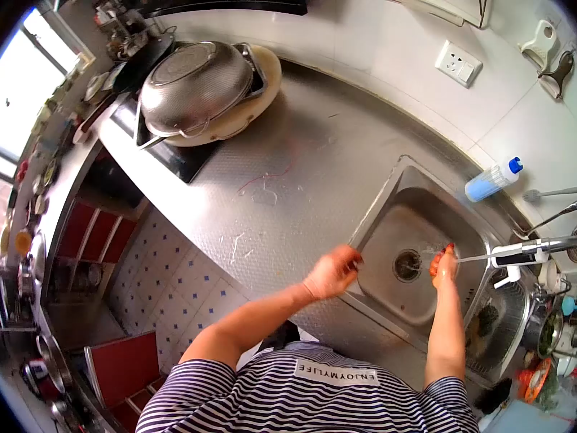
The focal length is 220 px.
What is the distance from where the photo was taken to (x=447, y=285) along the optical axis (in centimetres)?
39.0

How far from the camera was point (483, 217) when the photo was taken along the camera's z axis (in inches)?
17.52

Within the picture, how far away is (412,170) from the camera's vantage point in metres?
0.500

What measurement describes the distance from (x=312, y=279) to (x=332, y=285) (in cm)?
3.9

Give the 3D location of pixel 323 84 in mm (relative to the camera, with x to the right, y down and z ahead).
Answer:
(113, -446, 642)

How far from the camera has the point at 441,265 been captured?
431 mm

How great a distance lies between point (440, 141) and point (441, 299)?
0.422m

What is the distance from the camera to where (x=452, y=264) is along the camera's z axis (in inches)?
16.08

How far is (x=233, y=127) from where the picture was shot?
1.633 feet

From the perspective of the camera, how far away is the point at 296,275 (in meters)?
0.482

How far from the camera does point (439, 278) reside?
42.4 centimetres

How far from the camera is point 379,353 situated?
1.386 feet

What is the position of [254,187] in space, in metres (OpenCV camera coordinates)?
(-0.084, -0.072, 0.543)

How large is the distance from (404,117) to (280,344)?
28.88 inches

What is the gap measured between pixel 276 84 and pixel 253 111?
112 mm

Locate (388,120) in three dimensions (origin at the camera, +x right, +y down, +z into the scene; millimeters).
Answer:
(283, -277, 544)

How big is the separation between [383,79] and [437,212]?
41.3 centimetres
